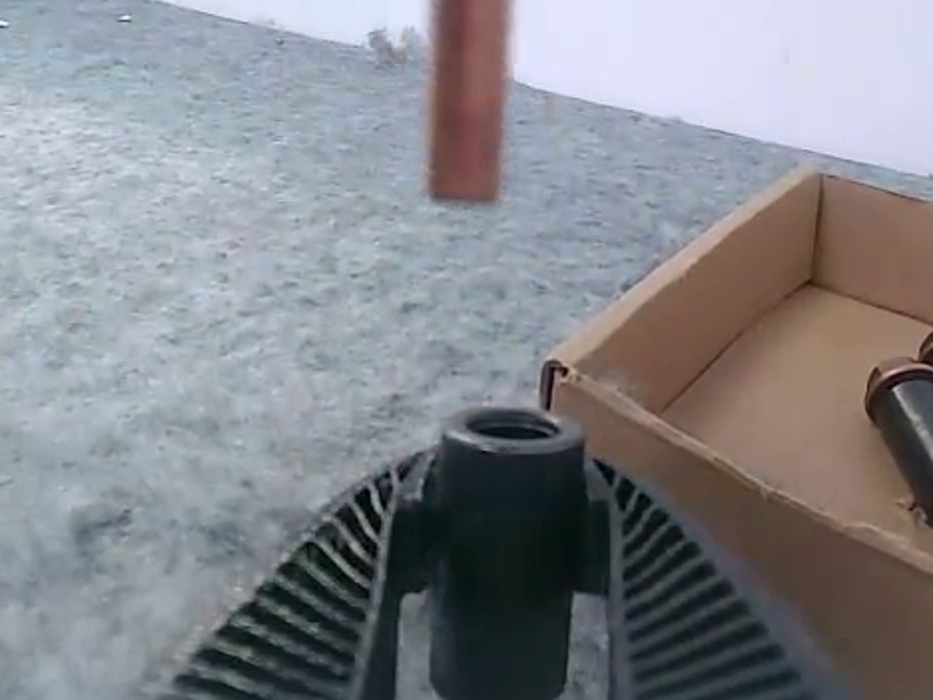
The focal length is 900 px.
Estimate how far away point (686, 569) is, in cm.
10.2
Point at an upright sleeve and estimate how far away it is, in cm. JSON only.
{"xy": [503, 553], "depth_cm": 11.8}
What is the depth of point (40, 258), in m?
0.31
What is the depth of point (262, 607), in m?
0.10
